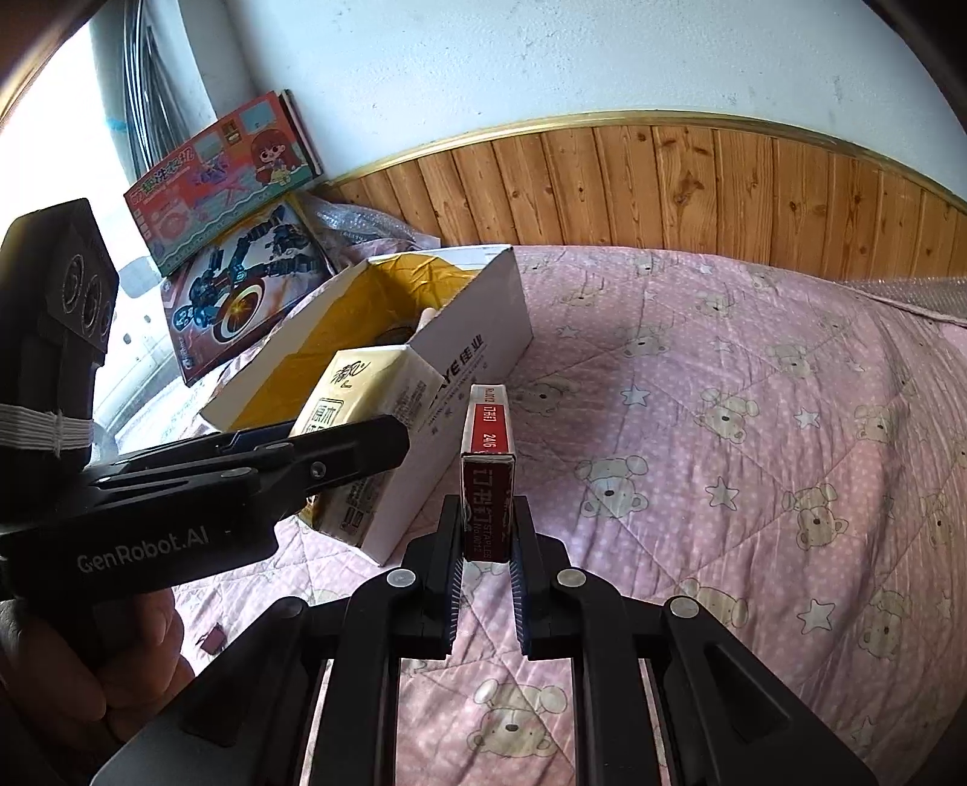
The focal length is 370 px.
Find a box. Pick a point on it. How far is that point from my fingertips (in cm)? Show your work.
Where the fingertips would meet: pixel (486, 512), depth ≈ 12.9 cm
Box: pixel (488, 457), depth ≈ 9.4 cm
Forward = object depth - fingertip depth = 9.4 - 12.9 = -3.5 cm
Right of the fingertips ≈ 0.0 cm
Down from the fingertips ≈ -2.4 cm
Total distance = sqrt(forward^2 + right^2 + down^2) = sqrt((-3.5)^2 + 0.0^2 + (-2.4)^2) = 4.2 cm
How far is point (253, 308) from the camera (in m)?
0.683
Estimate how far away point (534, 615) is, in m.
0.071
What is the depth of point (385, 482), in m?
0.130
